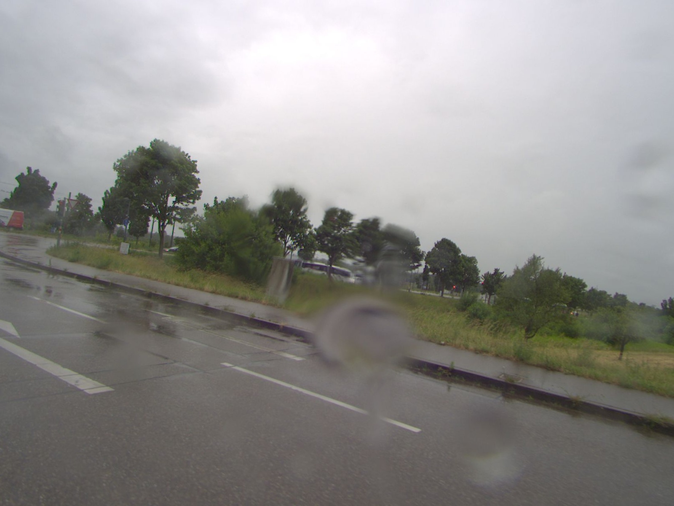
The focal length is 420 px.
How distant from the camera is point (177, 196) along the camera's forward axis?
34466mm

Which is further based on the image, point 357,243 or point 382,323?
point 357,243

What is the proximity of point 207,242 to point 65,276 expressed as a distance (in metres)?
14.7

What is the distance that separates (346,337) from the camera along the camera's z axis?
9004mm

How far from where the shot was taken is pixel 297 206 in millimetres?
48301

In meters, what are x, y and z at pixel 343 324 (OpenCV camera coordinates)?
(0.18, 1.81, 10.92)

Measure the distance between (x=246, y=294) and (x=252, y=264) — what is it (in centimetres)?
1666

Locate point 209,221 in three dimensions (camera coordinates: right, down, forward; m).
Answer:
(-9.40, -2.23, 31.21)

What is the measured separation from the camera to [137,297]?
11834 millimetres

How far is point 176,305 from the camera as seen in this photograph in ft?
37.6

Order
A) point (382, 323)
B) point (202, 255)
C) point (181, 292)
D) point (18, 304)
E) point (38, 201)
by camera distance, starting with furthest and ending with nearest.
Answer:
point (38, 201), point (202, 255), point (181, 292), point (382, 323), point (18, 304)

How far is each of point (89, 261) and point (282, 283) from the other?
10113 millimetres

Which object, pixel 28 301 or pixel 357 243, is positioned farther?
pixel 357 243

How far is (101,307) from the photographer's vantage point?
9394 millimetres

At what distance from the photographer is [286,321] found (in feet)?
33.4

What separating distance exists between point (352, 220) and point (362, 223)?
22.1 ft

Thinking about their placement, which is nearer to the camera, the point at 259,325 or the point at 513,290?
the point at 259,325

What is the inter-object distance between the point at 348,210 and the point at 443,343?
46693 mm

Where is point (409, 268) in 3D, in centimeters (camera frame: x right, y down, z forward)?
(1183, 251, 6773)

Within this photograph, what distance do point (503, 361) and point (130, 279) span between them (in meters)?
12.6

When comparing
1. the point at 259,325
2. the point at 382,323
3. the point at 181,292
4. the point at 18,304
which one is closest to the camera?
the point at 18,304

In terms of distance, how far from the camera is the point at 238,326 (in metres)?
9.92

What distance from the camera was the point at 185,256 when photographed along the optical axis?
30.9 m
